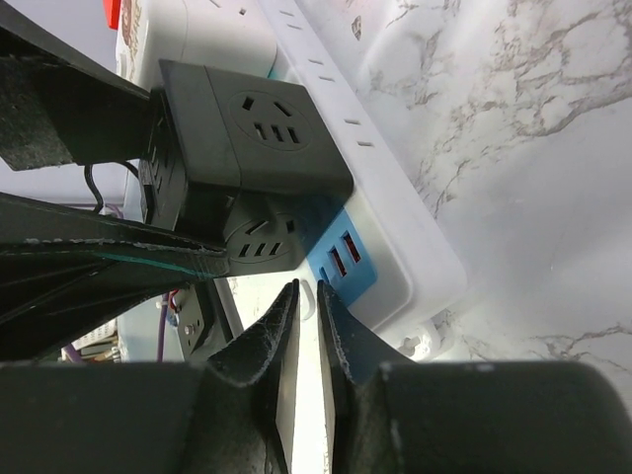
In a Cartesian frame with y pointing up over the image, would subtracting the y of the blue USB outlet from the y of the black cube adapter give a positive or negative number? positive
If the arm picks up objects in order from the left of the image to the right, which does it grab first, the blue USB outlet or the black cube adapter? the black cube adapter
To slide the blue USB outlet until it touches the black cube adapter, which way, right or left, must the blue USB outlet be pushed as seen in the image? left
